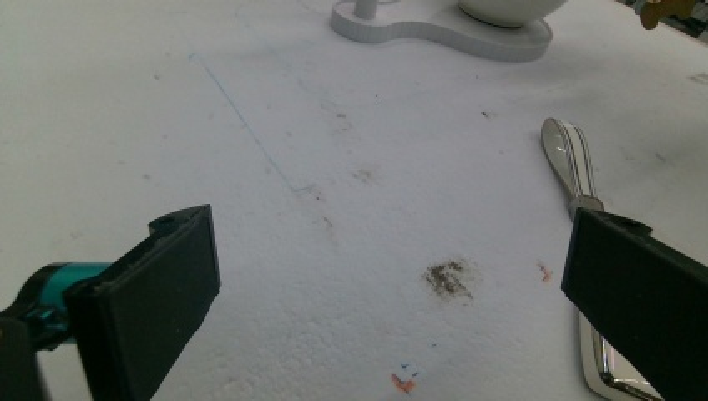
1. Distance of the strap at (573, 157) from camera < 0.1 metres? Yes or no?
no
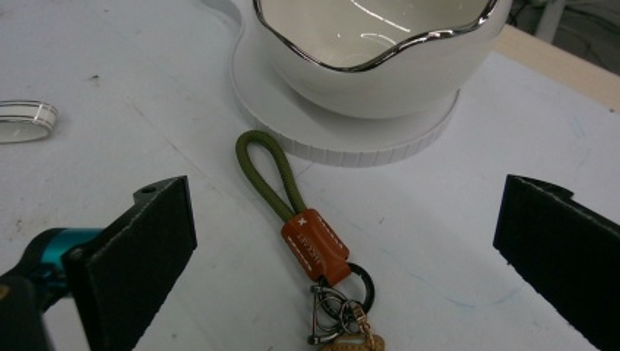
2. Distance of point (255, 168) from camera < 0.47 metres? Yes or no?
yes
